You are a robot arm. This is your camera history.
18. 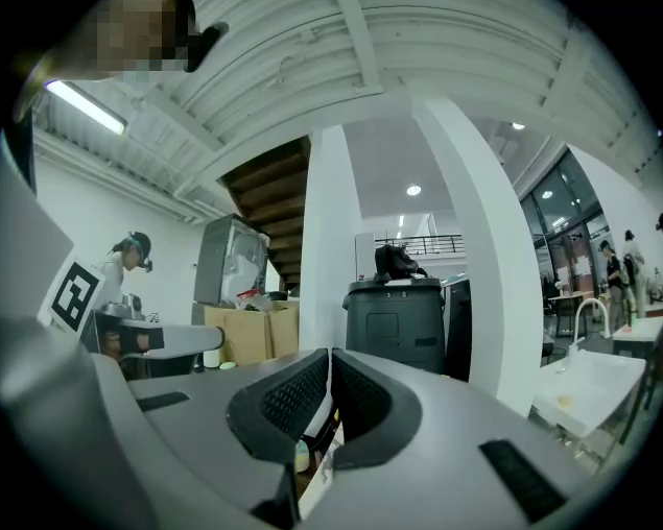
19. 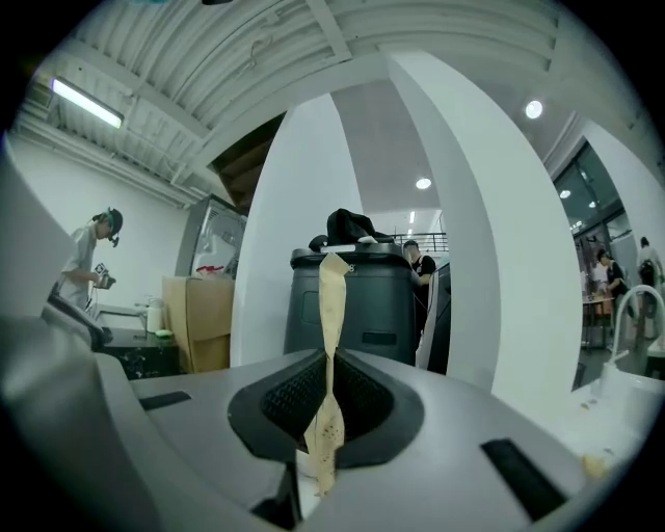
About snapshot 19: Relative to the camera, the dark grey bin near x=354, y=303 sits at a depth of 0.55 m.
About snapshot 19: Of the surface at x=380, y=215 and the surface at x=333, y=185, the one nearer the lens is the surface at x=333, y=185.
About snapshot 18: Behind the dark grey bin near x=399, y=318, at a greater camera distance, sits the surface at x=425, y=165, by 3.48 m.
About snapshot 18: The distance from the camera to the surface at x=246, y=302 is 0.98 m.
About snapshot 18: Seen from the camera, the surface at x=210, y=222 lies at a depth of 1.40 m.
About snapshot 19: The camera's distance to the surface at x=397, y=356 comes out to 0.47 m.
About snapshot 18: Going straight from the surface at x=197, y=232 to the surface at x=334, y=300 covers 3.02 m.
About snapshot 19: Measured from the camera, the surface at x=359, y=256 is 0.56 m away.
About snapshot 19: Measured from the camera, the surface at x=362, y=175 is 4.92 m away.
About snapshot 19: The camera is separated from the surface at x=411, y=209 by 5.99 m.
